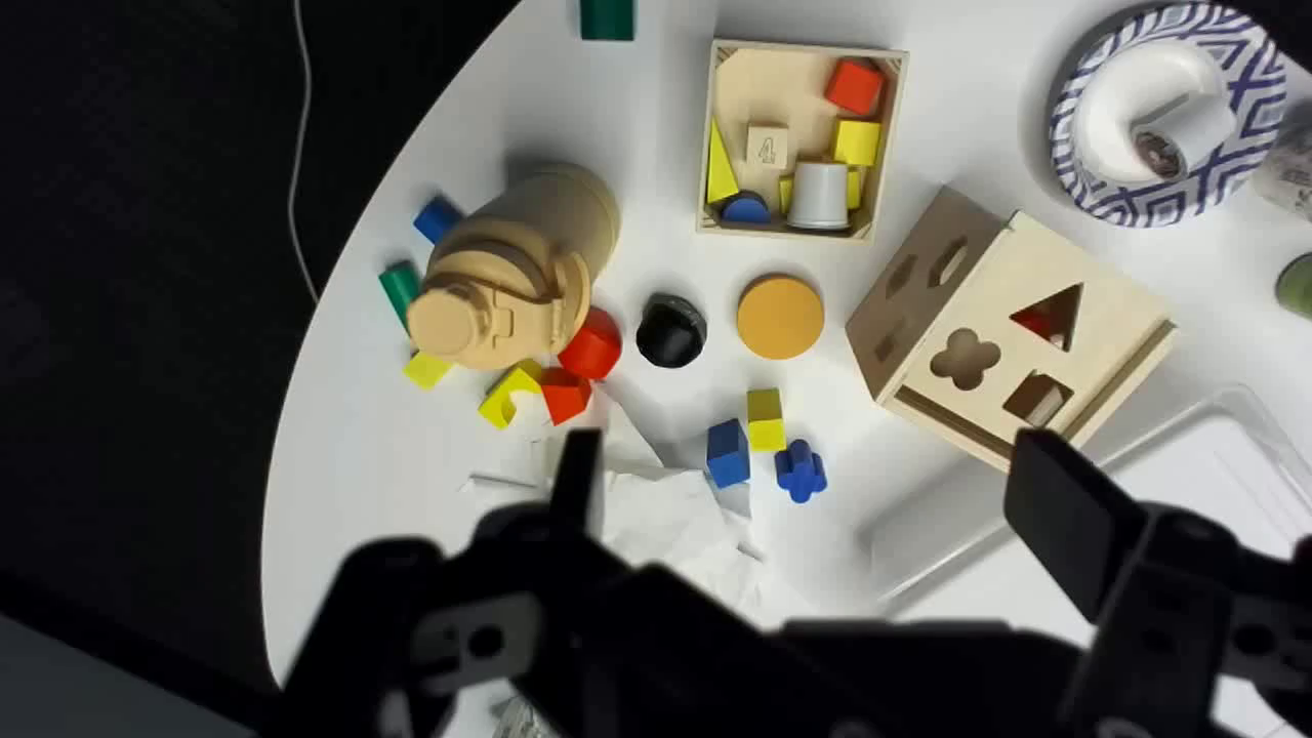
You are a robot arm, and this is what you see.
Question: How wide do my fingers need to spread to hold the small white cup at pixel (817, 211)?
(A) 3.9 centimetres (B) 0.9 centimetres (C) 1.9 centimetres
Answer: (A) 3.9 centimetres

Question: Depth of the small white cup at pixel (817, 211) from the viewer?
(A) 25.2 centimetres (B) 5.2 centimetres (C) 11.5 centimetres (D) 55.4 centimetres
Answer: (D) 55.4 centimetres

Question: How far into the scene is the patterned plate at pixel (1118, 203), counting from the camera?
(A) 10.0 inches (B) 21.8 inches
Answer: (B) 21.8 inches

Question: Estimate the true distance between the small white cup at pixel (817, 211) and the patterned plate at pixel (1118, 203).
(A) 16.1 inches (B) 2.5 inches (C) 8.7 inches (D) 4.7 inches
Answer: (C) 8.7 inches

